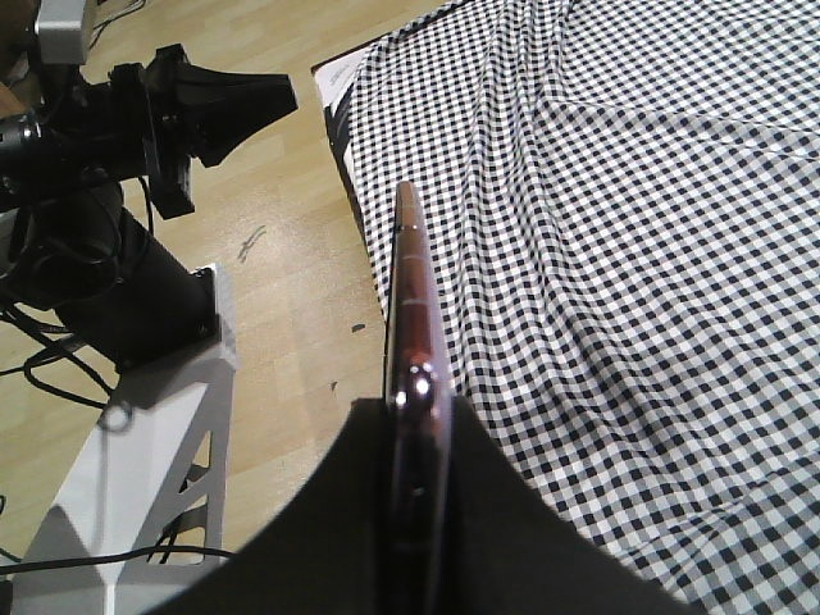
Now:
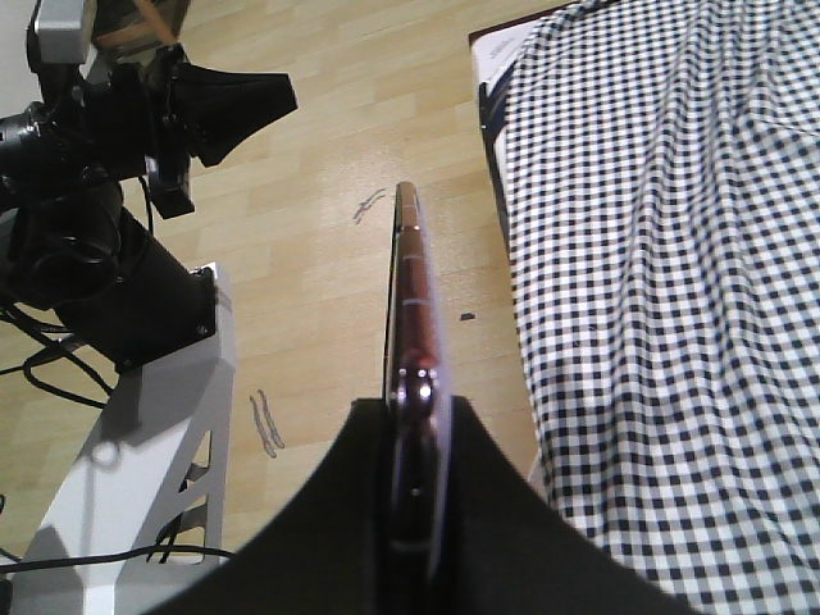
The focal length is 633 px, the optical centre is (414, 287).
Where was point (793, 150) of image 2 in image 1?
[582, 120]
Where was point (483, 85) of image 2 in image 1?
[327, 108]
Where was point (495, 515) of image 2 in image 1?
on the gripper
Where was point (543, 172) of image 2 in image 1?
[387, 175]
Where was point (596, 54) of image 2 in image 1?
[419, 68]
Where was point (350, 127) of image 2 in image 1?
[223, 174]
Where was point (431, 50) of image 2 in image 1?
hidden
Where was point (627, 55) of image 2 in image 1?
[445, 65]
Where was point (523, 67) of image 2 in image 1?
[359, 87]
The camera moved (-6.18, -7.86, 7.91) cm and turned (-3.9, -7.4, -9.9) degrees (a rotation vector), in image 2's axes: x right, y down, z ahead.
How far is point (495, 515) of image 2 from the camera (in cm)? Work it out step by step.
Same point in image 1: it moves with the camera, so can't triangulate
Depth ≈ 7.8 cm
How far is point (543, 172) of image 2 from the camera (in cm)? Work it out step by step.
Same point in image 1: (387, 175)
Lens distortion: small
With the camera's turn undone = (387, 175) rotated by (3.9, 7.4, 9.9) degrees = (493, 134)
Parallax in x = 493 − 543 = -50 px
Pixels from centre = 493 − 414 = 79 px
Depth = (focal length × move right − pixels from centre × move ahead) ÷ parallax = (633 × (-6.18) − 79 × 7.91) ÷ (-50) = (-3911.94 − 624.89) ÷ (-50) = -4536.83 ÷ (-50) = 90.7 cm
